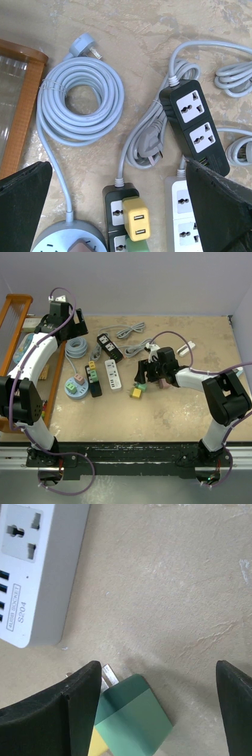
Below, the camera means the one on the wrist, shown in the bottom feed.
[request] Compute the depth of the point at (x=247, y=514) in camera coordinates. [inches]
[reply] About 5.7 in.
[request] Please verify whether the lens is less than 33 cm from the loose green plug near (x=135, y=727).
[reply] Yes.
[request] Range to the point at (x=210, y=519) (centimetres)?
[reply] About 15.5 cm.
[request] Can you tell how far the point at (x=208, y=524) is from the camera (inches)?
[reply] About 6.1 in.
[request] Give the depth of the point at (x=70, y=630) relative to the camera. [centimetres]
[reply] About 21.4 cm.
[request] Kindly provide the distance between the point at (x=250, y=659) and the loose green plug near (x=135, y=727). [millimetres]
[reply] About 79 mm.
